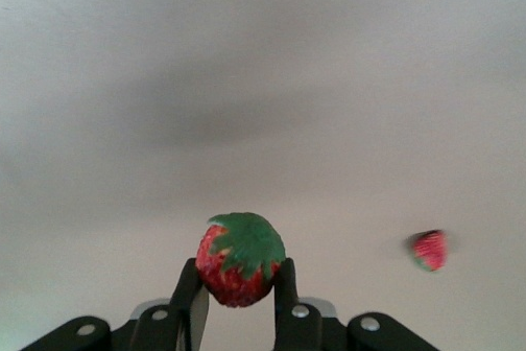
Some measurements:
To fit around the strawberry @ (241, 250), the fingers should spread 28 mm.
